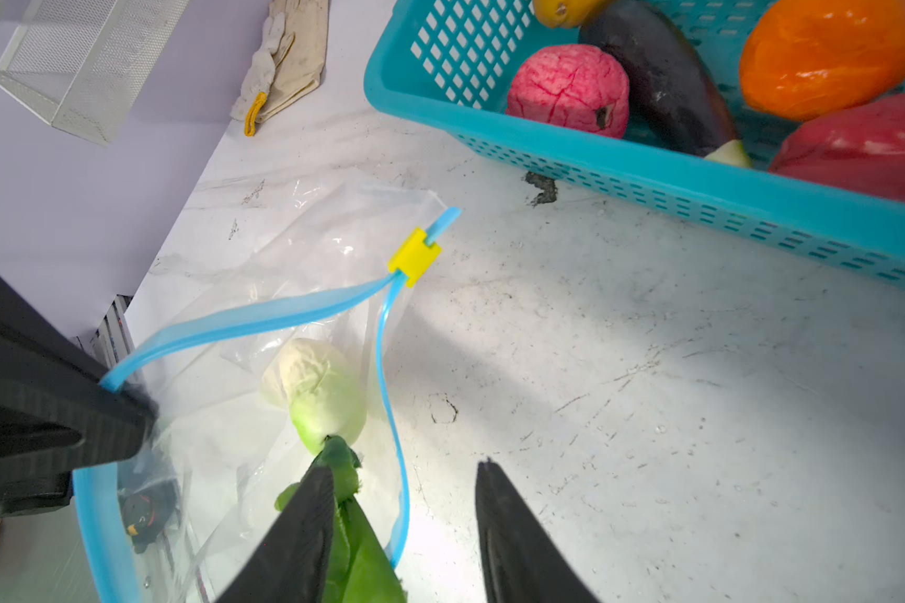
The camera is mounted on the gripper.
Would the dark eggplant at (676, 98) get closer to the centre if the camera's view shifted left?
no

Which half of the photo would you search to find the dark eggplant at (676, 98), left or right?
right

